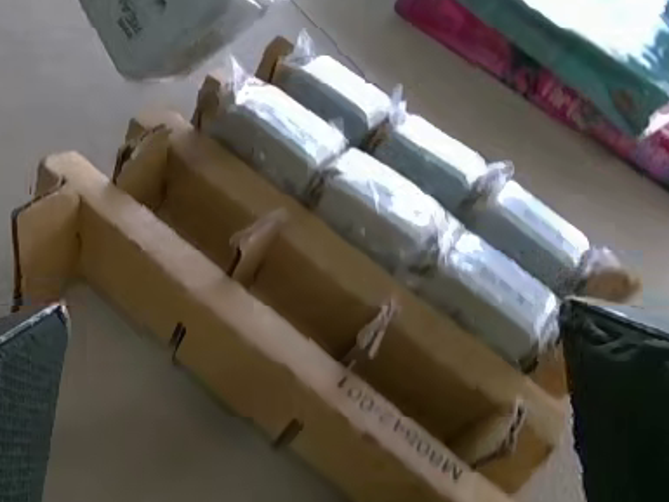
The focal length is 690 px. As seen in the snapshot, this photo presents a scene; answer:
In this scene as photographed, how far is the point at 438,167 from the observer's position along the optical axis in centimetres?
27.6

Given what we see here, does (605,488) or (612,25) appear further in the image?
(612,25)

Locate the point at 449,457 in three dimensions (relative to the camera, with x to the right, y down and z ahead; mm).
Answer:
(33, 61, 204)

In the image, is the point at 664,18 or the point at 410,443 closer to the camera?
the point at 410,443

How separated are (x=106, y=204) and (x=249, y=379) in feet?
0.240

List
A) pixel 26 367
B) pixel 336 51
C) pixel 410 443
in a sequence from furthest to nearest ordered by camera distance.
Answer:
pixel 336 51, pixel 410 443, pixel 26 367

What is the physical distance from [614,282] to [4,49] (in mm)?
270

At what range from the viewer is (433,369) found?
0.233 m

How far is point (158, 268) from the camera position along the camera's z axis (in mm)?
213

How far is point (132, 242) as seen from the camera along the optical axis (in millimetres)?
212

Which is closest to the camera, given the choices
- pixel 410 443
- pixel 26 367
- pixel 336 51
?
pixel 26 367

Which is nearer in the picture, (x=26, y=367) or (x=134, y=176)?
(x=26, y=367)

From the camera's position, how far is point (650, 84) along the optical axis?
376 mm

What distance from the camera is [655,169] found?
0.425 m

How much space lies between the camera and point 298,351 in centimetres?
21.0

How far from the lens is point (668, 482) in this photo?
0.076 m

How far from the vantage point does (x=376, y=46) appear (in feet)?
1.356

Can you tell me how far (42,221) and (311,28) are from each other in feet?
0.802

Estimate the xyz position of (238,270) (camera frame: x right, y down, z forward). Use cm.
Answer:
(-3.1, 0.6, 22.2)

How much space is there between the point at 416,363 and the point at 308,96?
11.5 cm

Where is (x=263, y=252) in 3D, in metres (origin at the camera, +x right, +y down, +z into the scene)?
(-0.025, 0.001, 0.235)

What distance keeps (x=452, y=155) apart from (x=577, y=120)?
18.1cm

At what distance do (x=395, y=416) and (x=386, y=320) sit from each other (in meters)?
0.033
